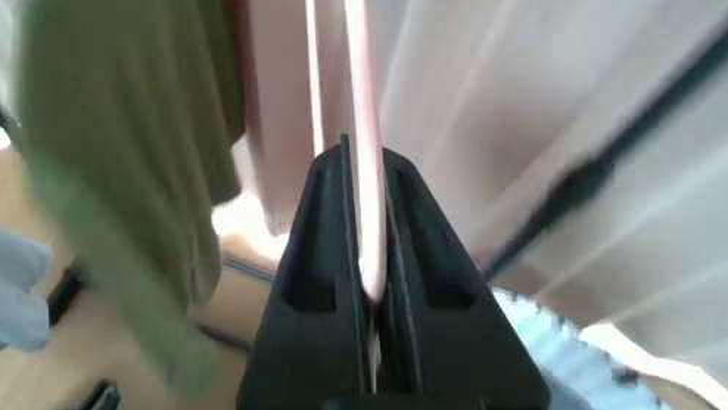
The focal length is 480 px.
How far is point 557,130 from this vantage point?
23.62 inches

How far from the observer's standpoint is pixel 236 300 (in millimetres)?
989

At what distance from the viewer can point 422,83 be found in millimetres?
560

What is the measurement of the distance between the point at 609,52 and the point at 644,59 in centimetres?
3.7

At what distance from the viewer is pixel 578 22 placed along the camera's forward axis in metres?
0.46

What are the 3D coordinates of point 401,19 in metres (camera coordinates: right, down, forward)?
(0.037, -0.189, 0.483)

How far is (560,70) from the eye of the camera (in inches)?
20.19

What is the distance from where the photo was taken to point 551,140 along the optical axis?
2.029ft

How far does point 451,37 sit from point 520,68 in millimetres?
86

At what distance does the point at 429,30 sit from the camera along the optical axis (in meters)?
0.49

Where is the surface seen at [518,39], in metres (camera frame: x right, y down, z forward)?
(0.153, -0.166, 0.485)

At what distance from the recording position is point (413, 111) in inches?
23.97

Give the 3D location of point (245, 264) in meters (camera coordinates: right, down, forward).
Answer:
(-0.255, 0.127, 1.012)

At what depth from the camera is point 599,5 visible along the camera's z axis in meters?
0.44

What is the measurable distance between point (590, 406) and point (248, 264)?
661mm
